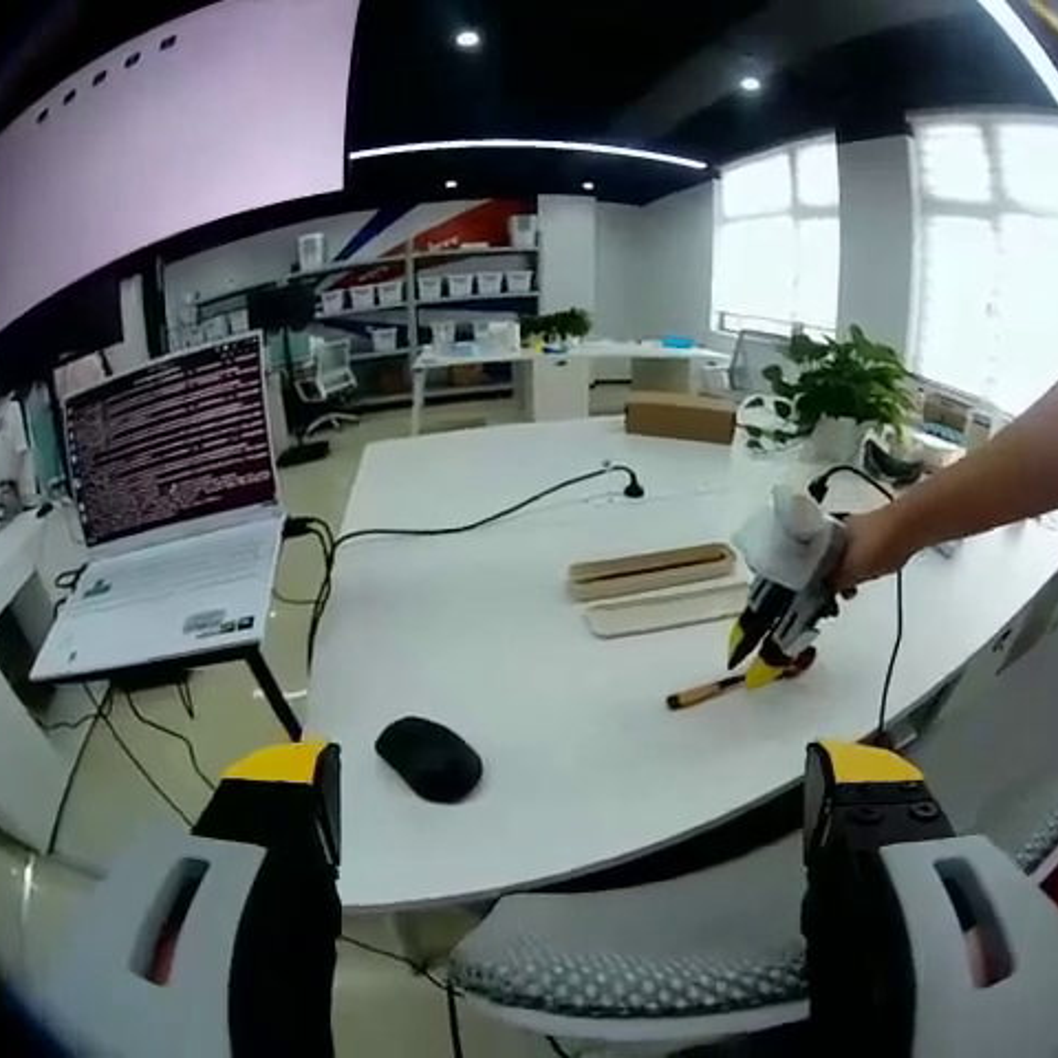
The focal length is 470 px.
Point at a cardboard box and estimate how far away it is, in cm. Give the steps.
Position in the image: (682, 417)
Opposite edges: (628, 410), (735, 422)
Size in the image = sqrt((735 - 628)^2 + (422 - 410)^2) = 108 px
True size: about 28.4 cm
Depth = focal length * true size / size in the image = 470 * 28.4 / 108 = 123.6 cm
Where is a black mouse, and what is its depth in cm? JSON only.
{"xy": [426, 754], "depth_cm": 33.8}
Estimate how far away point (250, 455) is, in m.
0.487
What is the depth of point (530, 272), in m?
4.401
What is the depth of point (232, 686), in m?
1.239
